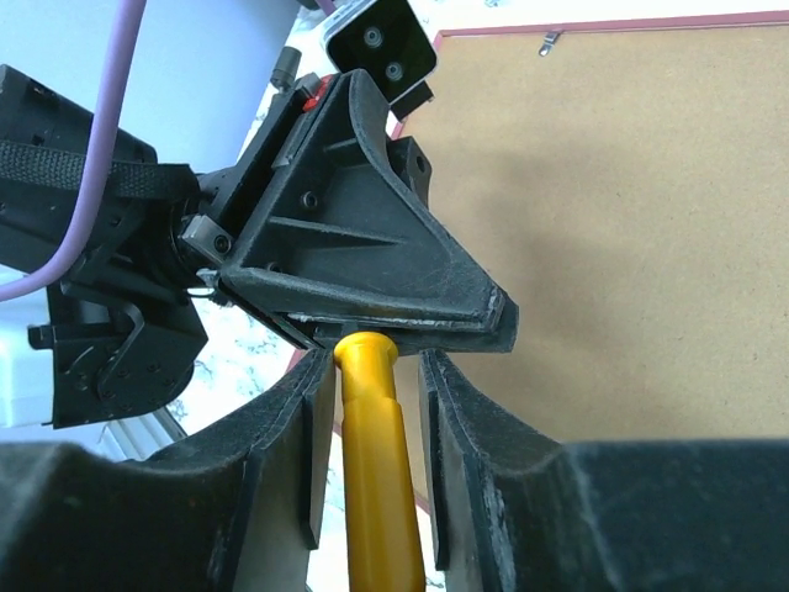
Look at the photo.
The jaws are nearer to one of the yellow-handled screwdriver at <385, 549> and the brown backing board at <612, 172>, namely the yellow-handled screwdriver.
To be in line with the small metal clip at <551, 37>, the fingertips should slide 4.3 in right.
The remaining forward travel before the fingers are even with the small metal clip at <551, 37> is 9.8 in.
